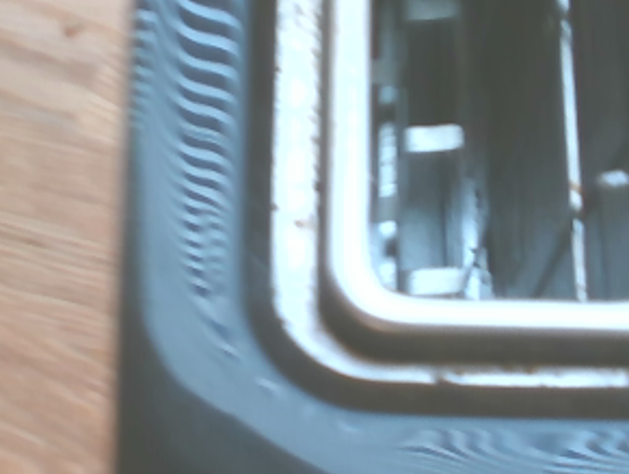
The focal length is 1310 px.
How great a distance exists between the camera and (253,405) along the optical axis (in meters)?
0.127

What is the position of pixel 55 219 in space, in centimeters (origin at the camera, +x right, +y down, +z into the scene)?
(-6.0, -0.4, 30.3)

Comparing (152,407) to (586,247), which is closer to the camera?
(152,407)

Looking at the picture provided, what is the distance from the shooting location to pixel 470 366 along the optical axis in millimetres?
132

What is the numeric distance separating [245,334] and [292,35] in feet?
0.120

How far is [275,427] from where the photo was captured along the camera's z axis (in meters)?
0.126

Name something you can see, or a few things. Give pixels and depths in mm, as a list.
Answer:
- toaster (480, 433): 127 mm

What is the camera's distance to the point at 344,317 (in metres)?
0.133

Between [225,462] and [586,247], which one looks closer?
[225,462]

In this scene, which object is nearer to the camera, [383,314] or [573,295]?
[383,314]

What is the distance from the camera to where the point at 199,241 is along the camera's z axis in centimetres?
13.5

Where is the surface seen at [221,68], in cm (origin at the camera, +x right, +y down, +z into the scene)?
(-1.0, -1.9, 14.4)

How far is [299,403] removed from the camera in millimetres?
128

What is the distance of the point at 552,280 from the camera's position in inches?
6.45

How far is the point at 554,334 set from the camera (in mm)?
133

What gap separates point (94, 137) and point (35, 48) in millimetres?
29
